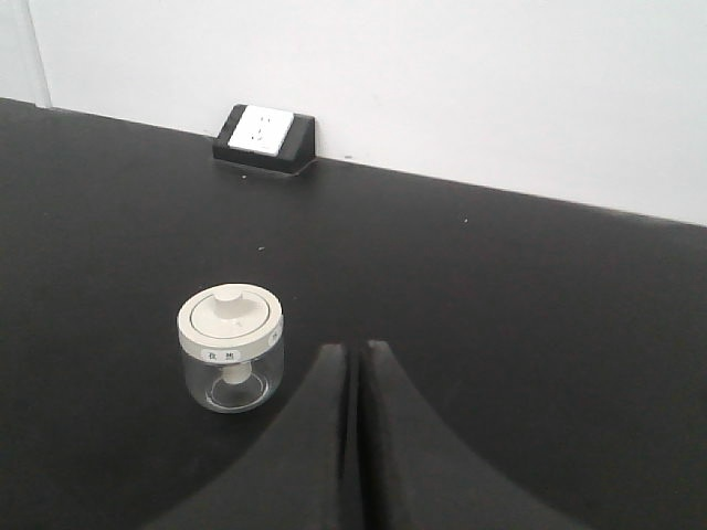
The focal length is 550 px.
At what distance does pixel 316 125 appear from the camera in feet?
3.00

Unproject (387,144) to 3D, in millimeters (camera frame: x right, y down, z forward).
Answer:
(57, -173, 887)

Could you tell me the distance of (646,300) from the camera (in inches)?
24.31

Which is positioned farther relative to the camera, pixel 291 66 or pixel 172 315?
pixel 291 66

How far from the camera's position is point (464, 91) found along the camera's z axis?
2.630 feet

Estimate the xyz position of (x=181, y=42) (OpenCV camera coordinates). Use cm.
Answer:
(-28.8, -35.2, 92.3)

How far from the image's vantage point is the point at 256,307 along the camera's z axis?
1.430ft

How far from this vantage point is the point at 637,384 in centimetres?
50.2

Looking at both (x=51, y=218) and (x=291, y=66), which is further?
(x=291, y=66)

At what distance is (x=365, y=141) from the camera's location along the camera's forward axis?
898mm

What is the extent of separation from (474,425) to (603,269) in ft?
1.06

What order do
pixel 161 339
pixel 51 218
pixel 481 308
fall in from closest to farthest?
pixel 161 339
pixel 481 308
pixel 51 218

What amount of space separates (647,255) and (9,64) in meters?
1.18

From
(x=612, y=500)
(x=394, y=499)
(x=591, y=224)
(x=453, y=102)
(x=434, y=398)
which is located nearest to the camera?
(x=394, y=499)

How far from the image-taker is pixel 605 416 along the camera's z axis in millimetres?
466

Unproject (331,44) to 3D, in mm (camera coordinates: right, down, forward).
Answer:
(-31, -316, 836)

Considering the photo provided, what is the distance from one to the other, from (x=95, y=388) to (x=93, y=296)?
139 mm

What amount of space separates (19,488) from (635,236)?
0.74m

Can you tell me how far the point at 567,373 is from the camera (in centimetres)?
50.9

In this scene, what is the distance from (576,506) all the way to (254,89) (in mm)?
770

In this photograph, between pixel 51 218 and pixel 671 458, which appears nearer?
pixel 671 458

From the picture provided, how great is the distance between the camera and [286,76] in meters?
0.89

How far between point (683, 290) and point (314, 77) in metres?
0.60
